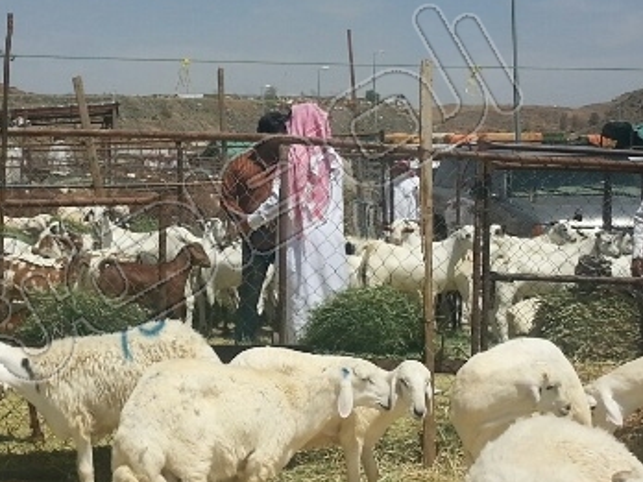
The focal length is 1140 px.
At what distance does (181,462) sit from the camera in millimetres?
5960

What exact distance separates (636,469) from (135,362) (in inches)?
145

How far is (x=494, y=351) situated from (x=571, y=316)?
3072 millimetres

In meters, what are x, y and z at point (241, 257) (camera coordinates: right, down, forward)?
(-0.85, 0.17, 12.02)

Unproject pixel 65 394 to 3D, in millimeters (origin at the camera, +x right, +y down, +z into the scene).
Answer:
(-1649, 987, 7325)

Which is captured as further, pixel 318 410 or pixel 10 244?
pixel 10 244

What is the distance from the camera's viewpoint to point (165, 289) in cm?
930

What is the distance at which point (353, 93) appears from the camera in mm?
11060

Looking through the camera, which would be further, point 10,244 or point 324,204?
point 10,244

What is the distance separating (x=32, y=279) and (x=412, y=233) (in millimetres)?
5909

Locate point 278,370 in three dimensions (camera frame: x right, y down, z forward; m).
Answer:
(-0.26, 0.77, 6.87)

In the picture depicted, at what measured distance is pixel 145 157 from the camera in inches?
517

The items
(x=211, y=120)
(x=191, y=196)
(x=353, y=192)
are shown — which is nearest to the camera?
(x=191, y=196)

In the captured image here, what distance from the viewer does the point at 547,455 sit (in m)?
4.44

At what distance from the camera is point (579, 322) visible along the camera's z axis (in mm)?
9652

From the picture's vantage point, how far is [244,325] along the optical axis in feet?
35.0

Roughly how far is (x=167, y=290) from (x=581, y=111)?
152 feet

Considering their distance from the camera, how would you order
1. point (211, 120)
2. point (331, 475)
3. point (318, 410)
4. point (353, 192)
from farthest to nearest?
point (211, 120) → point (353, 192) → point (331, 475) → point (318, 410)

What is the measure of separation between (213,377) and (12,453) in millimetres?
2864

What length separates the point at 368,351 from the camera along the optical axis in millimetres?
8373

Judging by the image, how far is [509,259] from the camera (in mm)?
13379

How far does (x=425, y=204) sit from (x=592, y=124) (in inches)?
1536

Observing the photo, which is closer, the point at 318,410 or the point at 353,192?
the point at 318,410
